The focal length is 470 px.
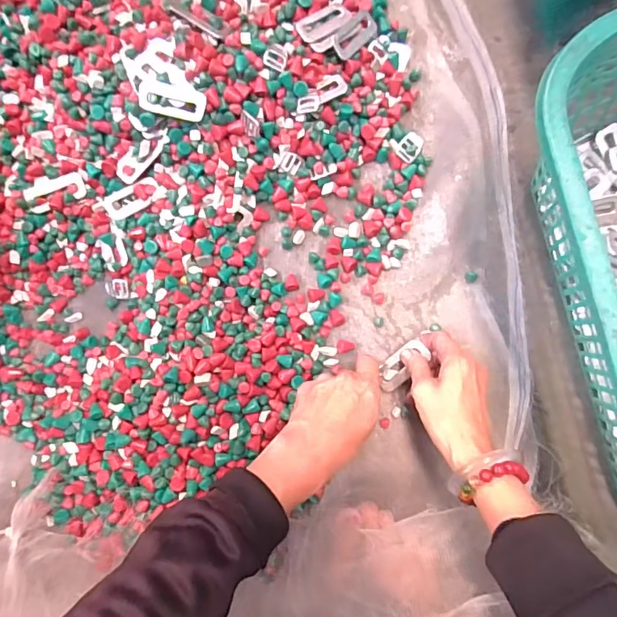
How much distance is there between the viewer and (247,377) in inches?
18.27

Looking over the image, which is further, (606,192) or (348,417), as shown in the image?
(606,192)

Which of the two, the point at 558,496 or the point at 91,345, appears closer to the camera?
the point at 558,496

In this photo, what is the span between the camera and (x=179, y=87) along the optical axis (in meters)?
0.44

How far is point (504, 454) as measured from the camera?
37.0 cm

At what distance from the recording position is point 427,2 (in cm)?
49.6

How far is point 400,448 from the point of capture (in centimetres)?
46.1

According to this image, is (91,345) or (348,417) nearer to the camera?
(348,417)

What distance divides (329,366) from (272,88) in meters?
0.28

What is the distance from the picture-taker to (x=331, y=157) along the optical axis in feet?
1.57

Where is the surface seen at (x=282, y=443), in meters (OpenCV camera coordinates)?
(-0.020, 0.105, 0.364)

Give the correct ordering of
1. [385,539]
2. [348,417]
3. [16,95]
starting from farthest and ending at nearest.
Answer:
[16,95]
[385,539]
[348,417]

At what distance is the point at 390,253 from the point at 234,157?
183mm

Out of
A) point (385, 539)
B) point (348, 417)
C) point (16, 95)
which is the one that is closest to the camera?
point (348, 417)

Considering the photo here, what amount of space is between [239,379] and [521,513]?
269 millimetres

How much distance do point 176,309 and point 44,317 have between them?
0.497ft

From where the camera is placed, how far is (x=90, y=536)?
463mm

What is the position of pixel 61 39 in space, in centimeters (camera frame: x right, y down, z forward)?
(-24.5, -26.8, 46.6)

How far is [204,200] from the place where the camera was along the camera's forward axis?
1.555ft

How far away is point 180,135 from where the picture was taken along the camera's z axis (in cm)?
45.9

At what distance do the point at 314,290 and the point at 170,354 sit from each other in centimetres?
16.4

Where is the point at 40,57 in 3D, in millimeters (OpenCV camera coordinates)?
(-271, -252, 471)

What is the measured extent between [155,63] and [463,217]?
1.084ft
